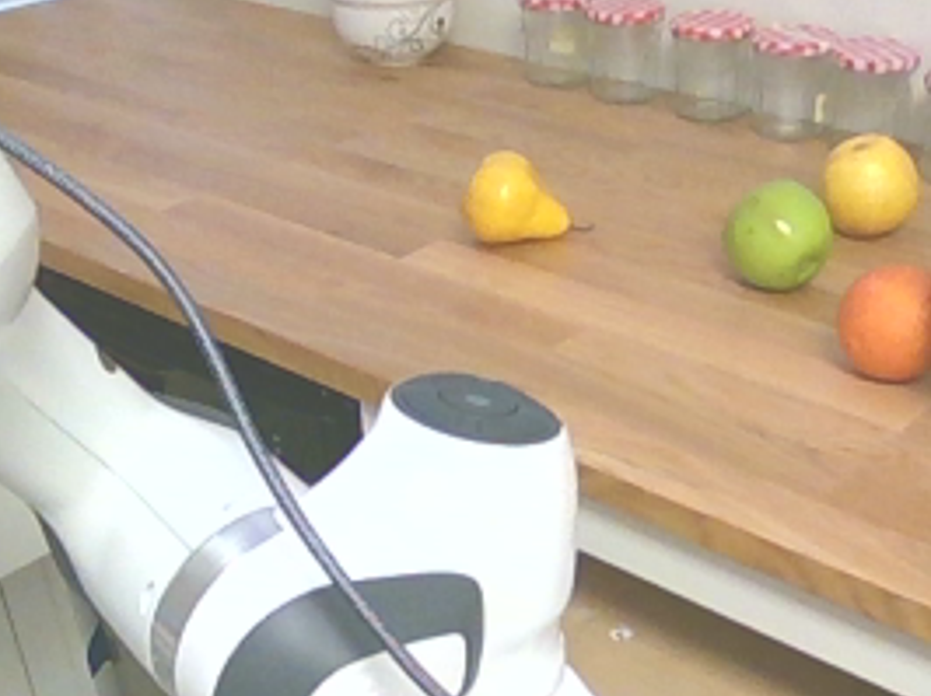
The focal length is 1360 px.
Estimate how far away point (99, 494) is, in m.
0.52
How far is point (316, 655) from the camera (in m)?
0.46
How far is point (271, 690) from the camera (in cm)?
46.4
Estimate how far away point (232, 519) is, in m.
0.50
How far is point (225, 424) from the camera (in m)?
0.57
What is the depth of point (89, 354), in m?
0.50
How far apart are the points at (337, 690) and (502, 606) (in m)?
0.08
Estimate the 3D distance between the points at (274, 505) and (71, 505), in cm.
8.4
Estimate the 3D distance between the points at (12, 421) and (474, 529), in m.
0.17
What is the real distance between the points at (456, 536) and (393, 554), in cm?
2.7
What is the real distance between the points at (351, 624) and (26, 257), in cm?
17.4
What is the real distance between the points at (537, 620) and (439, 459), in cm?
8.9
